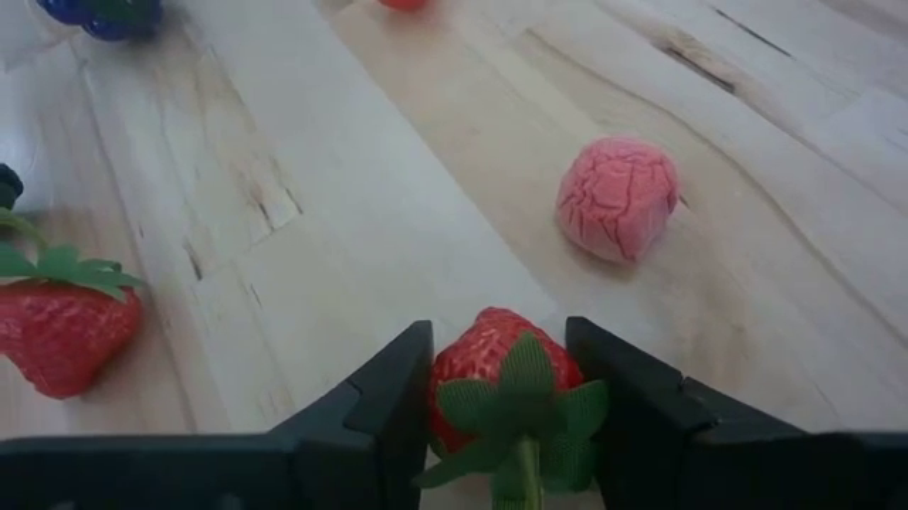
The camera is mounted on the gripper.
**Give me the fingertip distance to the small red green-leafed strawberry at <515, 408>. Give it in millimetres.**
Estimated at 29 mm.

